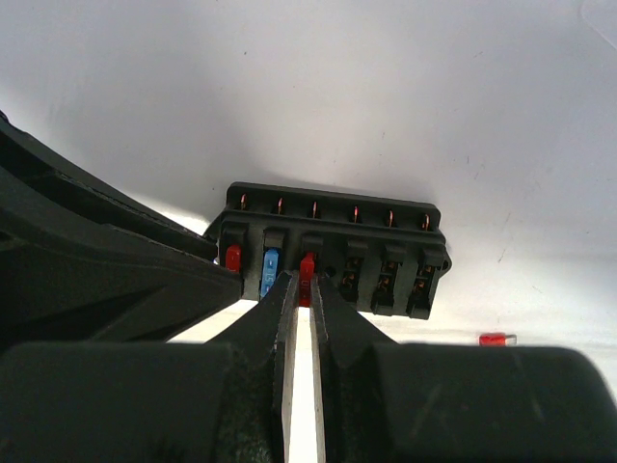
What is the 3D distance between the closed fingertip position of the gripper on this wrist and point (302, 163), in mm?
47

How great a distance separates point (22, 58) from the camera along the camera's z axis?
14.2 cm

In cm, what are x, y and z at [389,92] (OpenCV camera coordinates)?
(3.0, -5.4, 14.4)

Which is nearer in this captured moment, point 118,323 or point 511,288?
point 118,323

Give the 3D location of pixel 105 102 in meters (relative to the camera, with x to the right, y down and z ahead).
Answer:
(-0.080, -0.051, 0.145)

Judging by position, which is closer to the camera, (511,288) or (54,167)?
(54,167)

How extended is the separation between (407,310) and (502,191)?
6.5 centimetres

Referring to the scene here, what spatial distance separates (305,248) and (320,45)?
7.4cm

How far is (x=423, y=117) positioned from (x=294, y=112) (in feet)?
0.17

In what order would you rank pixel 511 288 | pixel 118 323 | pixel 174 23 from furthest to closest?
pixel 511 288 > pixel 174 23 > pixel 118 323

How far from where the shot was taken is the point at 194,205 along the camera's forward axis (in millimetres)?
162

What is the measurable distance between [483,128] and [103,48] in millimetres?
148

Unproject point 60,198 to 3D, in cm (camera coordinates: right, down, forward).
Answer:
(-7.0, -1.0, 10.5)

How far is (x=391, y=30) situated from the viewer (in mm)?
137

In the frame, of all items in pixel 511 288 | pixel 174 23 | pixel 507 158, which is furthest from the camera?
pixel 511 288

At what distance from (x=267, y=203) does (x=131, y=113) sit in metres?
0.06

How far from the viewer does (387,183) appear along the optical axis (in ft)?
0.52

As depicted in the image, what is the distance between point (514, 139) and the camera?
152 mm

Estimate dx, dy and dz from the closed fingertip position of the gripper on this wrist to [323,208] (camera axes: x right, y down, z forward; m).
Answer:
(0.011, -0.028, 0.006)

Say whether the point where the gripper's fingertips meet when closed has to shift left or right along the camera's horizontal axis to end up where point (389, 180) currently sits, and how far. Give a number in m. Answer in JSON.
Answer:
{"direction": "right", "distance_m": 0.038}

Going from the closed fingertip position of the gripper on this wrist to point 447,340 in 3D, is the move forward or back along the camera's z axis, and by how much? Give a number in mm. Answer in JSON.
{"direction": "forward", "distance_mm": 43}

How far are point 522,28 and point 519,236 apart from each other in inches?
3.32

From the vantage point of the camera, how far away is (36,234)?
0.225 feet

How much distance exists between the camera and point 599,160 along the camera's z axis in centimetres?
15.6

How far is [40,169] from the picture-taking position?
100mm

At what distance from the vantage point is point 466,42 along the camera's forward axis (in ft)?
0.46

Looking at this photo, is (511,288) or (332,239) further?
(511,288)
